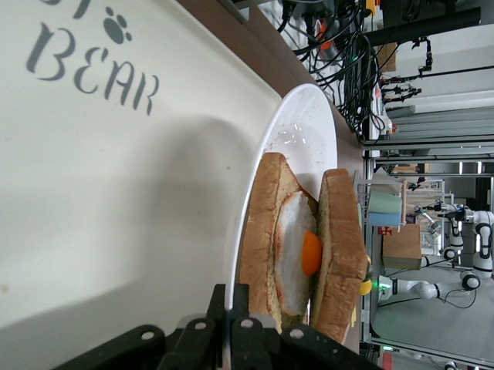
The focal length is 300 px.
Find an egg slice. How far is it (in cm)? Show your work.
Position in the image: (296, 219)
Edges: (296, 193), (296, 314)
Size in pixels = 314 - 193 = 121 px
Physical size: about 7.7 cm
Depth = focal length * physical size / size in pixels = 300 * 7.7 / 121 = 19.1 cm
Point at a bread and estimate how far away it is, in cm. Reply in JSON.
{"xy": [343, 266], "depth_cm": 16.1}
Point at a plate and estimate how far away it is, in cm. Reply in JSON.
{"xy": [299, 131], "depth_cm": 24.8}
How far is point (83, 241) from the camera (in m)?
0.167
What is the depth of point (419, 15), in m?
0.818
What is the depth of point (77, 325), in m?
0.165
